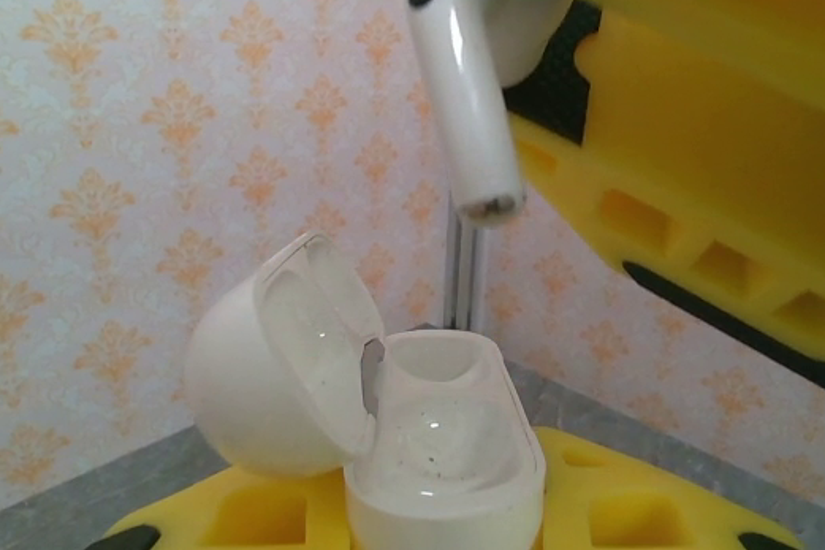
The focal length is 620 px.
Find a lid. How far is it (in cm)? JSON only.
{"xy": [281, 357], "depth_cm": 5.8}
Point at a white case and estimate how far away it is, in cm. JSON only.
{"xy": [441, 482], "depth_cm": 6.5}
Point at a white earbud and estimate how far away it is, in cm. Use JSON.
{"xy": [463, 87], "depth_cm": 4.8}
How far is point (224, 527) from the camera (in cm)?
6.6
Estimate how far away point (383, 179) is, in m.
0.685
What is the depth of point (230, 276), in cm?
57.1
